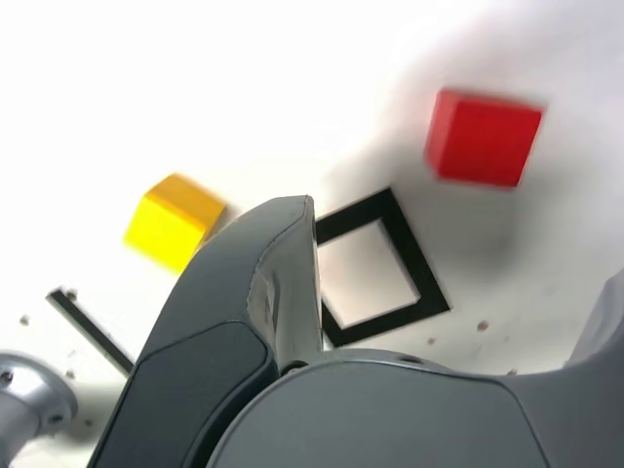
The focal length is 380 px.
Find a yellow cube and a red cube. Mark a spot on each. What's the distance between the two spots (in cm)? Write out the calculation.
Yellow cube: pixel (176, 214), depth ≈ 21.5 cm
Red cube: pixel (482, 136), depth ≈ 17.8 cm
Offset across the image ≈ 16.0 cm
Depth offset = 21.5 − 17.8 = 3.7 cm
Total distance = √(offset across the image² + depth offset²) = √(16.0² + 3.7²) = 16.4 cm
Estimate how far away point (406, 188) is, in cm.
23.3
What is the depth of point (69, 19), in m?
0.211
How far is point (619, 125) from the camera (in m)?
0.203
